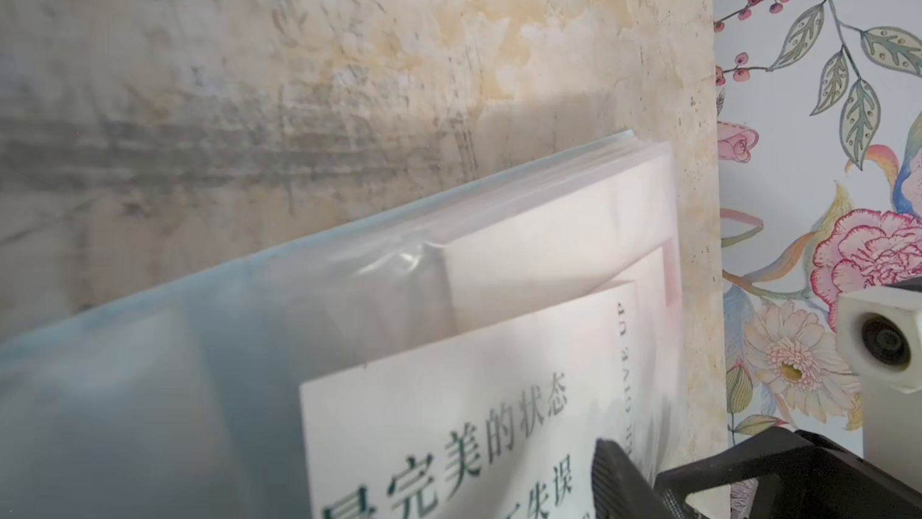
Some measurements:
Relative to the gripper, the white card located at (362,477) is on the left.
